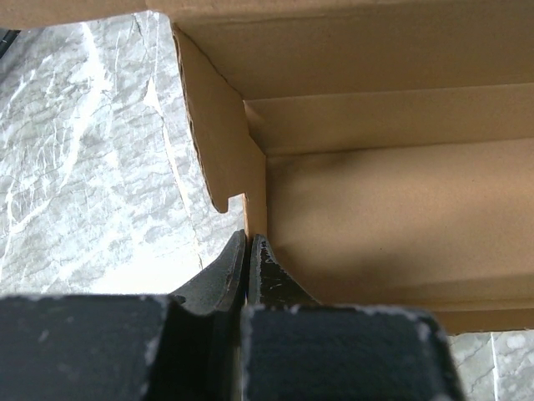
(1) How far apart are the jaw tips and the cardboard box @ (370, 124), in centimetres?
Solution: 8.2 cm.
